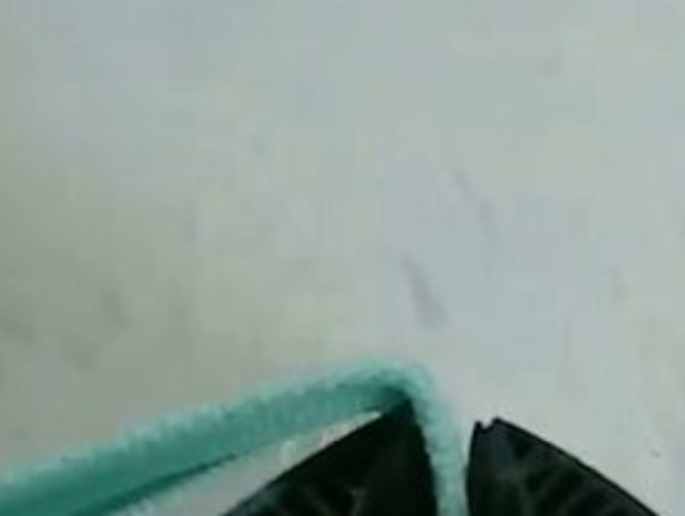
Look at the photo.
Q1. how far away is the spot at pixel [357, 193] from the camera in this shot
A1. 32.0 centimeters

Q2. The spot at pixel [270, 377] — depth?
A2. 31.4 centimeters

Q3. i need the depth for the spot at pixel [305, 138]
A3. 32.5 centimeters

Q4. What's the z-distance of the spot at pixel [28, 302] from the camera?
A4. 32.7 centimeters

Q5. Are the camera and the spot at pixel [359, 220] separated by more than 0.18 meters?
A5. yep

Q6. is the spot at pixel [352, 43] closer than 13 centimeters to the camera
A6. nope

